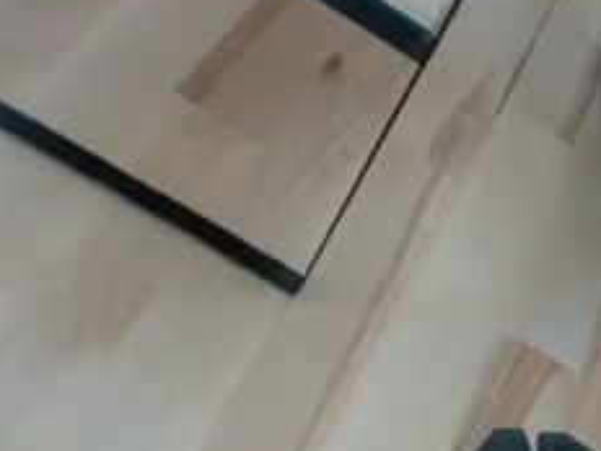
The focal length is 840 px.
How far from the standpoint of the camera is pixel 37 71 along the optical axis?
1.168 feet

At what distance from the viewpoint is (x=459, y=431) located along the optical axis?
323 millimetres

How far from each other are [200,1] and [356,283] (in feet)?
0.477

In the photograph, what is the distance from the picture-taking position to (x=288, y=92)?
381mm

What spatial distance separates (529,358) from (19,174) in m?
0.211

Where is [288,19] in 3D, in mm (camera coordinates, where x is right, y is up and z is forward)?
(-3, 92, 401)

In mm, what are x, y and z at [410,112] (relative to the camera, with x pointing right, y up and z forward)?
(52, 52, 394)

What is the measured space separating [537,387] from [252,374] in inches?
4.73

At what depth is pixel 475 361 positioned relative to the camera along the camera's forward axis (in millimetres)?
340

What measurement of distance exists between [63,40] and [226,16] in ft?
0.227

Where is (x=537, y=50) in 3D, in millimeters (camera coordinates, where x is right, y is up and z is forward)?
(124, 91, 435)

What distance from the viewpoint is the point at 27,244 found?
1.053 ft

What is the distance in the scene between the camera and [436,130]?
0.392 metres

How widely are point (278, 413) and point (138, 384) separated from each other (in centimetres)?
5.0

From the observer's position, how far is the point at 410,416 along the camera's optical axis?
1.056ft

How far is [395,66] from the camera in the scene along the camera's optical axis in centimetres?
40.5

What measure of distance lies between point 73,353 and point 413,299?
0.132 meters

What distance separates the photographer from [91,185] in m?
0.338

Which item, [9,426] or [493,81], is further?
[493,81]
